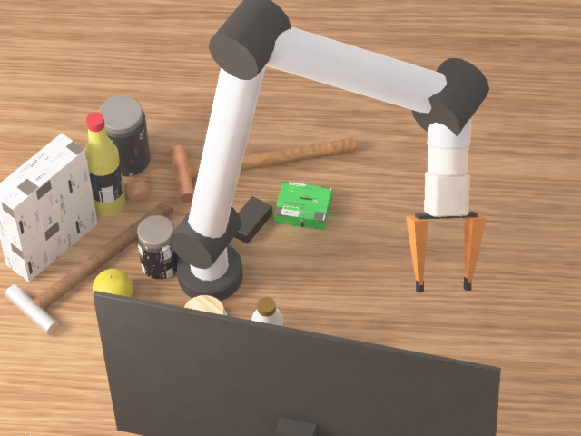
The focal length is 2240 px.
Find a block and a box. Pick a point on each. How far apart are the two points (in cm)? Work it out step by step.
Block: pixel (252, 218), depth ≈ 386.9 cm
Box: pixel (303, 205), depth ≈ 388.0 cm
Offset in the image plane ≈ 9.1 cm
Depth offset = 388.0 − 386.9 = 1.1 cm
Total distance = √(offset in the image plane² + depth offset²) = √(9.1² + 1.1²) = 9.2 cm
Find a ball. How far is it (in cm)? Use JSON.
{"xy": [137, 190], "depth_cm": 390.3}
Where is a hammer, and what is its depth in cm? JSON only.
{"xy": [255, 161], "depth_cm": 395.0}
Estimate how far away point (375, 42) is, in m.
4.14
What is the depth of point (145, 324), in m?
3.22
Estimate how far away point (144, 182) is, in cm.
391.9
